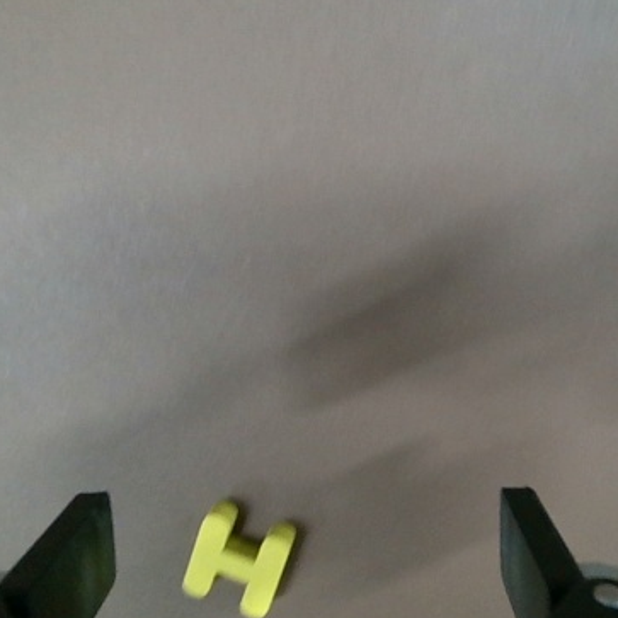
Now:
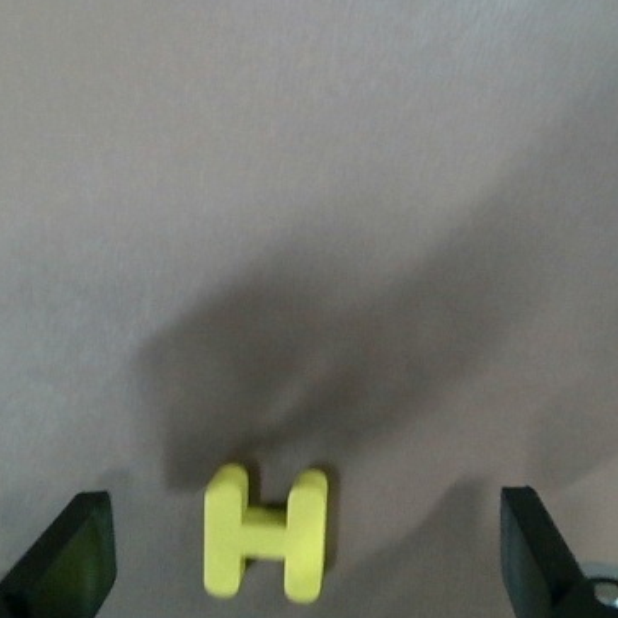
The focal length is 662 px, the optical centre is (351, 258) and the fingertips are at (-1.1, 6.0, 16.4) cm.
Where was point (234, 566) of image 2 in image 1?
[210, 577]
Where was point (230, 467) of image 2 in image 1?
[225, 504]
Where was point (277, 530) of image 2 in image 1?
[249, 562]
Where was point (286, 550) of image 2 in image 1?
[252, 578]
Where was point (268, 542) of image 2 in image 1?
[240, 568]
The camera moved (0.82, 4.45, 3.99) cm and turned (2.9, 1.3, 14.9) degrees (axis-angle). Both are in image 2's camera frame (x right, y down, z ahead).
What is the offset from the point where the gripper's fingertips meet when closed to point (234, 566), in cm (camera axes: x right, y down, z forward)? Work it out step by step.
Match in image 1: (210, 577)
Lens distortion: small
With the camera's turn undone = (210, 577) rotated by (-2.9, -1.3, -14.9) degrees = (284, 649)
Parallax in y = 649 − 566 = 83 px
Pixels from centre = 649 − 258 = 391 px
Depth = (focal length × move down − pixels from centre × move ahead) / parallax = (662 × 4.45 − 391 × 3.99) / 83 = (2945.9 − 1560.09) / 83 = 1385.81 / 83 = 16.7 cm
Right of the camera = (x − centre x) × depth / focal length = (234 − 351) × 16.7 / 662 = -3.0 cm
Down from the camera = (y − centre y) × depth / focal length = (566 − 258) × 16.7 / 662 = 7.8 cm
Offset = (right, down, depth) − fingertips = (-3.0, 7.8, 16.7) − (-1.1, 6.0, 16.4) = (-1.9, 1.8, 0.3) cm
Would the fingertips close on that exact spot? no
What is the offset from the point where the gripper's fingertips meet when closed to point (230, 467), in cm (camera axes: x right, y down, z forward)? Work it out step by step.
Match in image 1: (225, 504)
Lens distortion: small
With the camera's turn undone = (225, 504) rotated by (-2.9, -1.3, -14.9) degrees = (280, 570)
Parallax in y = 570 − 467 = 103 px
Pixels from centre = 570 − 258 = 312 px
Depth = (focal length × move down − pixels from centre × move ahead) / parallax = (662 × 4.45 − 312 × 3.99) / 103 = (2945.9 − 1244.88) / 103 = 1701.02 / 103 = 16.5 cm
Right of the camera = (x − centre x) × depth / focal length = (230 − 351) × 16.5 / 662 = -3.0 cm
Down from the camera = (y − centre y) × depth / focal length = (467 − 258) × 16.5 / 662 = 5.2 cm
Offset = (right, down, depth) − fingertips = (-3.0, 5.2, 16.5) − (-1.1, 6.0, 16.4) = (-1.9, -0.8, 0.1) cm
Would the fingertips close on that exact spot? yes
